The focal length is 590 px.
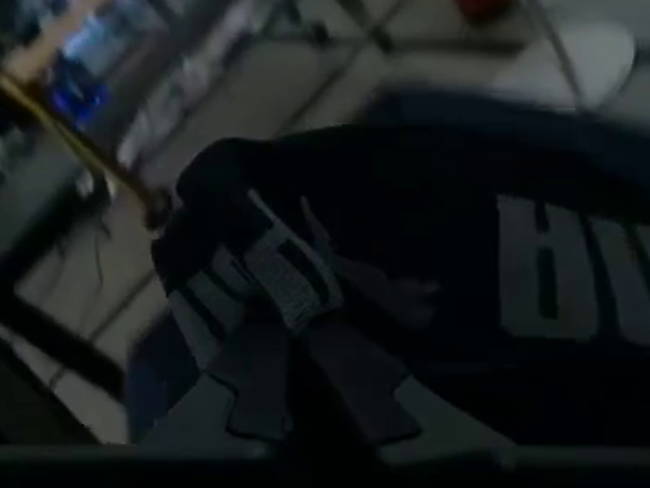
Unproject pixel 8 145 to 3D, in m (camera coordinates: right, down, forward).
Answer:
(-0.610, -0.189, 1.054)

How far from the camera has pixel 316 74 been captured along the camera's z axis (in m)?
2.39

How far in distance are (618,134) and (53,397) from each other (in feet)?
1.48

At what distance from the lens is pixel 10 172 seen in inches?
36.01

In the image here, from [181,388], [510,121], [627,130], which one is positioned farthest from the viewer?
[181,388]

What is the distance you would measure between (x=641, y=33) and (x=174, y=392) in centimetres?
160.1

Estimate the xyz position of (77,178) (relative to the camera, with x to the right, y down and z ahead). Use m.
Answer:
(-0.320, -0.085, 0.724)

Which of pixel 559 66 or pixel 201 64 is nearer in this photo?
pixel 559 66

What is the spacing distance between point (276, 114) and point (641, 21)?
4.125ft

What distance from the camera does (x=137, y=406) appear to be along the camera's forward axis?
0.36 m

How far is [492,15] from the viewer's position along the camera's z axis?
195.4 centimetres

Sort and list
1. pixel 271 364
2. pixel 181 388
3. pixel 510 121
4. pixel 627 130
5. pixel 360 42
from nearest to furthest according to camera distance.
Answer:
pixel 271 364 < pixel 627 130 < pixel 510 121 < pixel 181 388 < pixel 360 42

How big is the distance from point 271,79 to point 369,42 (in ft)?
1.70

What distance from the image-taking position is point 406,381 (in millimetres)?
75

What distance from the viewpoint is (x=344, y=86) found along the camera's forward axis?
7.324 ft

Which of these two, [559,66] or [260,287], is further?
[559,66]

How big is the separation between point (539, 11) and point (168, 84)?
4.063 ft

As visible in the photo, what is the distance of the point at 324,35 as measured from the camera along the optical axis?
2.60 metres

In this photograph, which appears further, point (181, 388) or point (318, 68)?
point (318, 68)

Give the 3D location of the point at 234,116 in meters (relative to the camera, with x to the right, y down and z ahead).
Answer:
(-0.412, -0.575, 2.616)

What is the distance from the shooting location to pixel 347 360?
8.0 centimetres

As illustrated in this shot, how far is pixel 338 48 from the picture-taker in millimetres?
2438

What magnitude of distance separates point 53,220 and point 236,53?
159.5 cm
